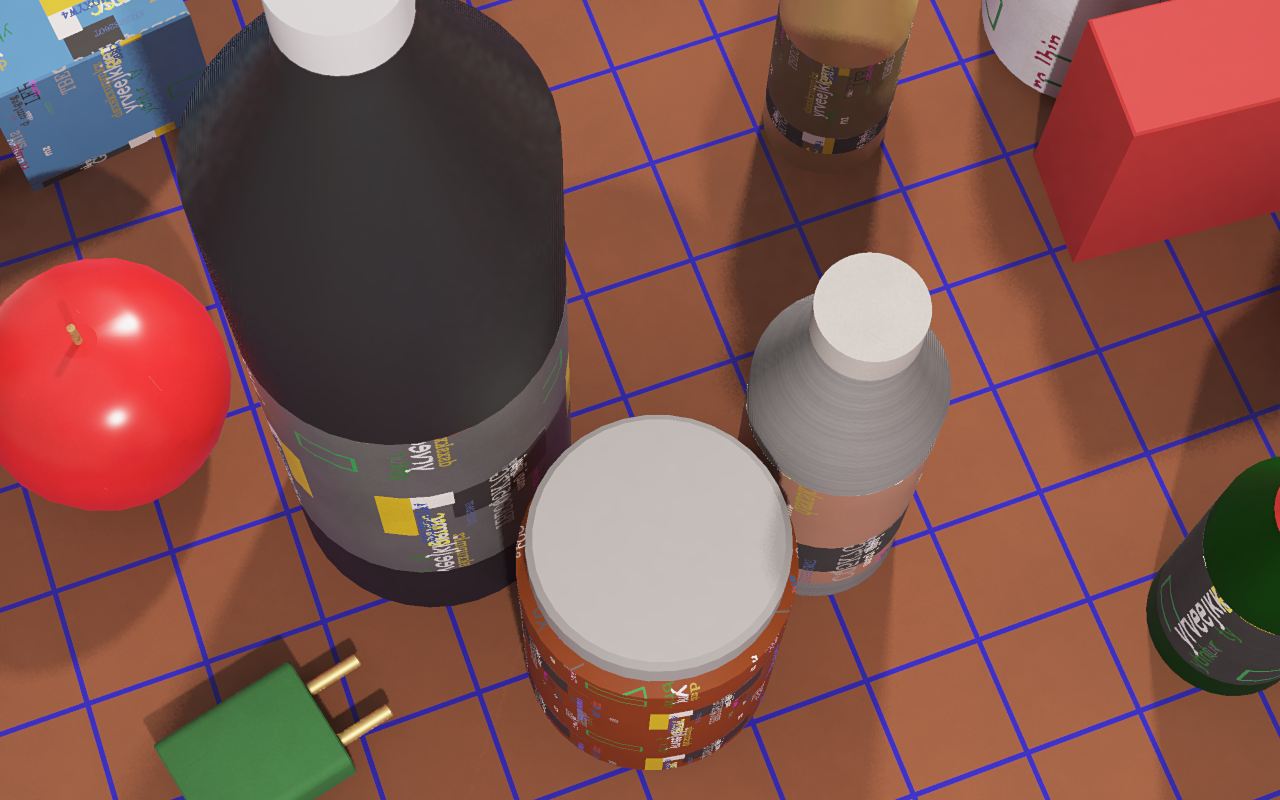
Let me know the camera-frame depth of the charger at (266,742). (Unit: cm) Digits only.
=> 68.5
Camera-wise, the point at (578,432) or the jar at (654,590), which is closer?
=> jar at (654,590)
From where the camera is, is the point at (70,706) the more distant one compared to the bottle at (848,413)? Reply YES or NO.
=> YES
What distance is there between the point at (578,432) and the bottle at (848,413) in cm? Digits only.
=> 16.5
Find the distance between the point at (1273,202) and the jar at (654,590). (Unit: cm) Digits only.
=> 29.3
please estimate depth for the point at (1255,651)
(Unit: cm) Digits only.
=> 66.6
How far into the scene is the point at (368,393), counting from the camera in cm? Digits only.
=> 54.1
